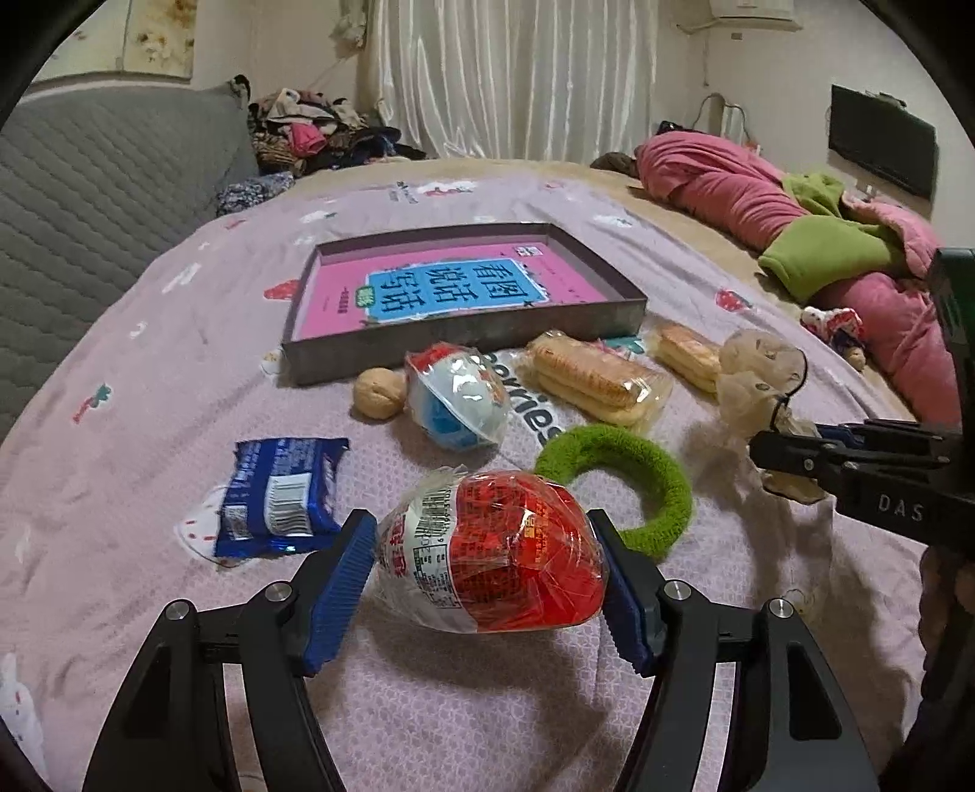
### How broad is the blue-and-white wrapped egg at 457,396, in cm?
~5 cm

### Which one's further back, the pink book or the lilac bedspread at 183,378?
the pink book

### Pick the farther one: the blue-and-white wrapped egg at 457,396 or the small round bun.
the small round bun

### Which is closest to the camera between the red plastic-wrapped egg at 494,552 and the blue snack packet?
the red plastic-wrapped egg

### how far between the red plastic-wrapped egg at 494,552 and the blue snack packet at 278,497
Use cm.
~12 cm

